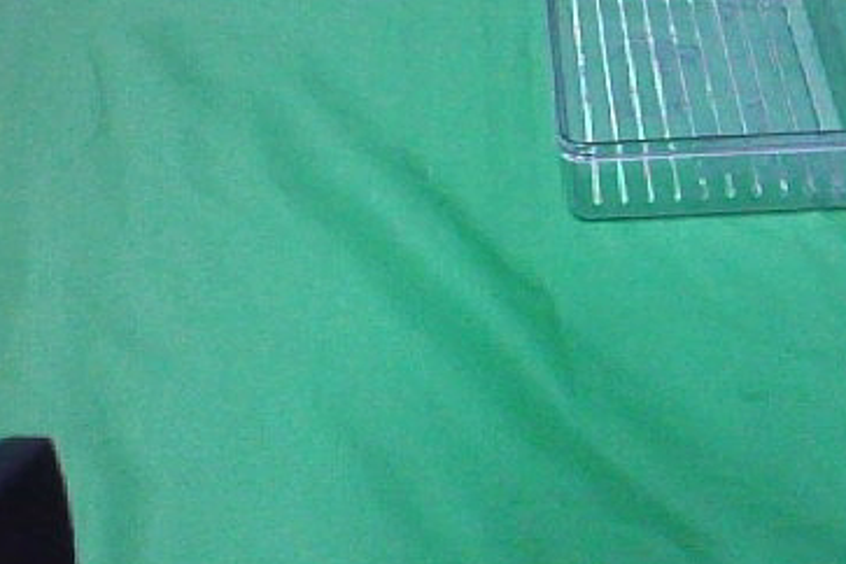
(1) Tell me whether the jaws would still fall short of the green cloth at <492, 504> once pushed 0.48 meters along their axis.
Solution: no
